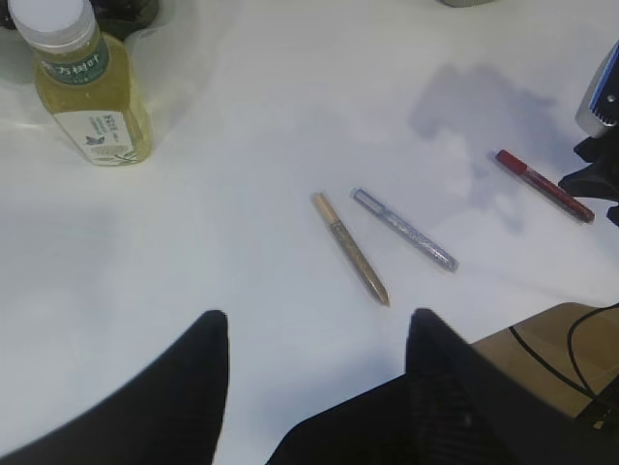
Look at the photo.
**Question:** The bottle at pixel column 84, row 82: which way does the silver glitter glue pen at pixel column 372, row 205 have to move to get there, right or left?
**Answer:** Left

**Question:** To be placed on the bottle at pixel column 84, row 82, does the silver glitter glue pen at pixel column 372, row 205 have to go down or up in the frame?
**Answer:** Up

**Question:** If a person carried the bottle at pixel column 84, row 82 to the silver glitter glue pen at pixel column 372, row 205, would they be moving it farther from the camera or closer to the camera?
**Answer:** Farther

